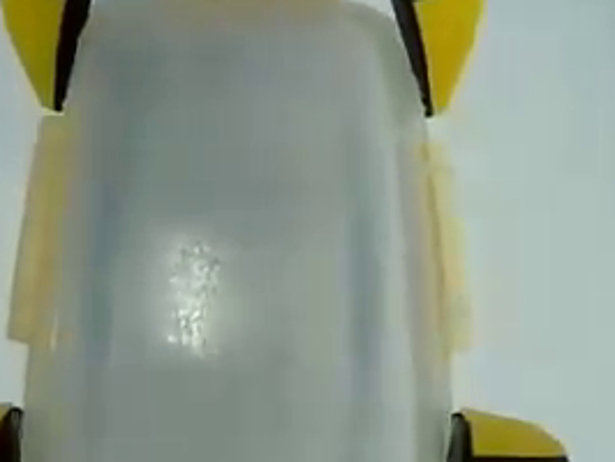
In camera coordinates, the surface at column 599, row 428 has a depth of 21.2cm.
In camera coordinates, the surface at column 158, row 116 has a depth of 17.3cm.
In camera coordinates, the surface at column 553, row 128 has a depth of 26.1cm.
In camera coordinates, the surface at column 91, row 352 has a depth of 13.9cm.
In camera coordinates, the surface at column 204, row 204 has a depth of 16.8cm.
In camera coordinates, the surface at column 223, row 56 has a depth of 18.2cm.
